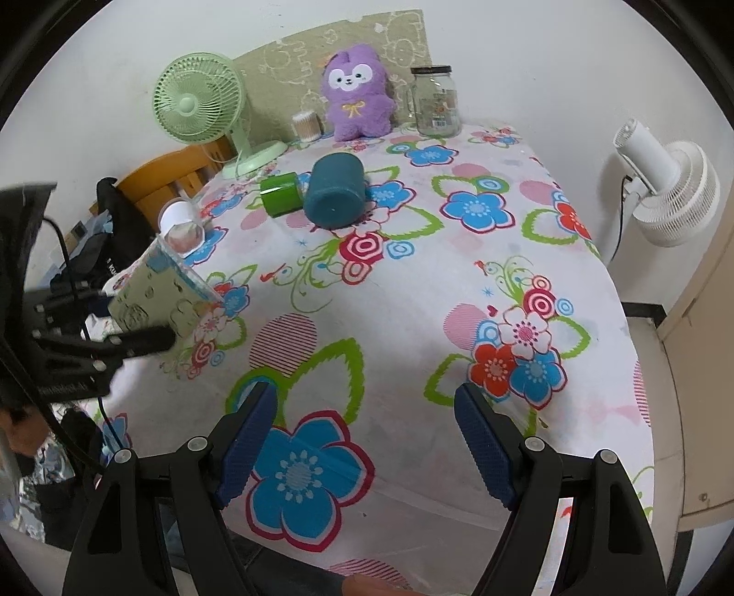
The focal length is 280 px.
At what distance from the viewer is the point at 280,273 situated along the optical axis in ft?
0.89

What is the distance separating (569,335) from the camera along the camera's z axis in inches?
6.45

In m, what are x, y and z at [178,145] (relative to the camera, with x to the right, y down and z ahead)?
(-0.583, -0.522, 0.623)

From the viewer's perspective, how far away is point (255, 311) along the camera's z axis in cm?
24.5

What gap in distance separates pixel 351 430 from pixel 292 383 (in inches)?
2.22

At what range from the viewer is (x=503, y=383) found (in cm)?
15.7

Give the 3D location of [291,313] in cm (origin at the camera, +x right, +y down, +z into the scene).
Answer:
(-6.2, 0.1, 23.3)

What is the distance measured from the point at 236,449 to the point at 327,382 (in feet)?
0.38

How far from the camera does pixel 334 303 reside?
0.23 metres

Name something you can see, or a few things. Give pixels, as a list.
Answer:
- white fan [664, 193]
- cup [163, 295]

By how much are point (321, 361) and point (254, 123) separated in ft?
2.31

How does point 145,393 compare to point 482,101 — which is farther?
point 482,101

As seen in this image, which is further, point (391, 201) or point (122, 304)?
point (391, 201)

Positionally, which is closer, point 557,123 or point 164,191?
point 557,123

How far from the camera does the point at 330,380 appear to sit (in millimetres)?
187

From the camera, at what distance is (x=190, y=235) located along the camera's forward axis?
1.130 feet

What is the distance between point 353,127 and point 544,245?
44.3cm

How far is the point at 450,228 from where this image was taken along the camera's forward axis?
0.847ft
